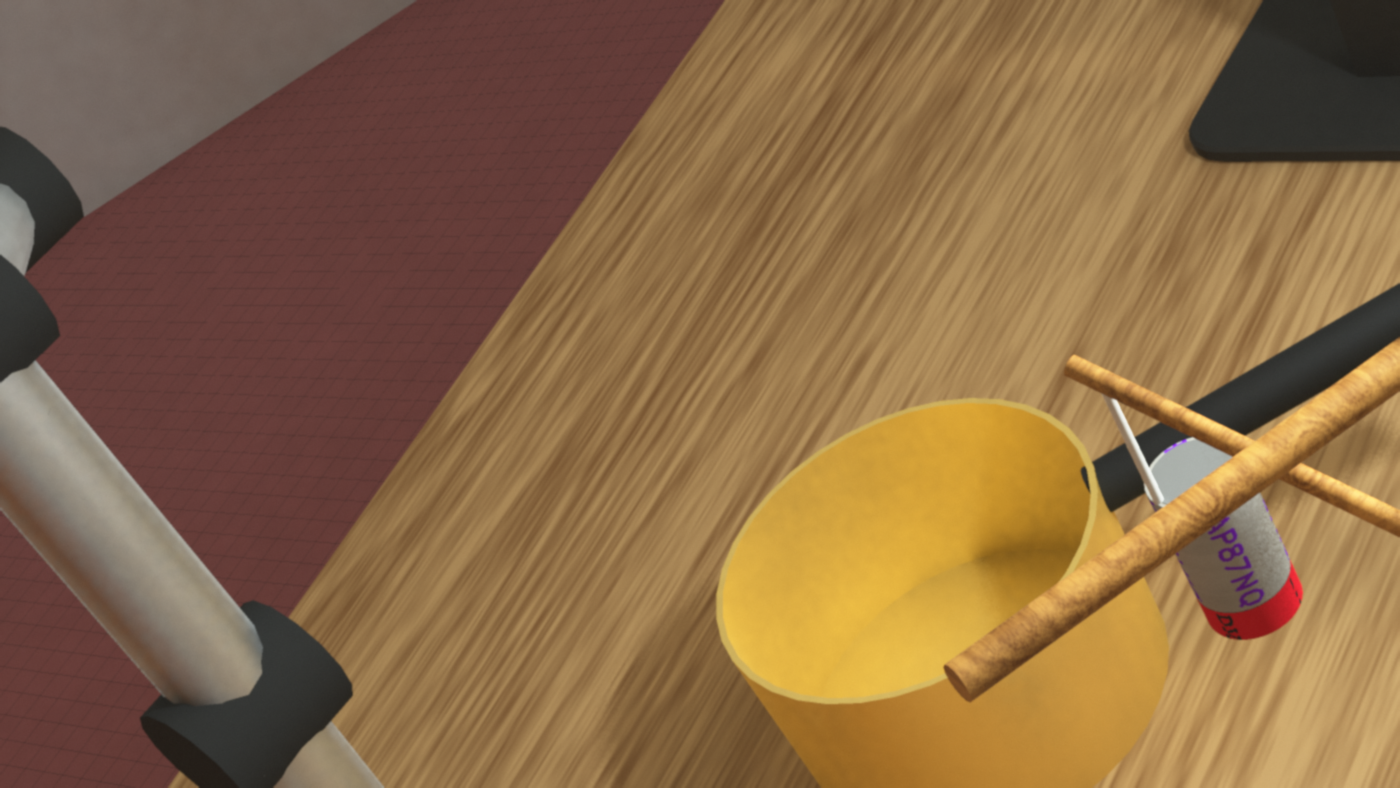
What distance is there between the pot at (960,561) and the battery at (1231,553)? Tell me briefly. Around 544 mm, point to point.
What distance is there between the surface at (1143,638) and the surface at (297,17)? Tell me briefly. Around 3075 mm, point to point.
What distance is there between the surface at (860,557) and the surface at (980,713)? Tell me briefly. Around 166 mm, point to point.
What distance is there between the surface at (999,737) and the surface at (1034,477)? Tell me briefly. Around 149 mm, point to point.
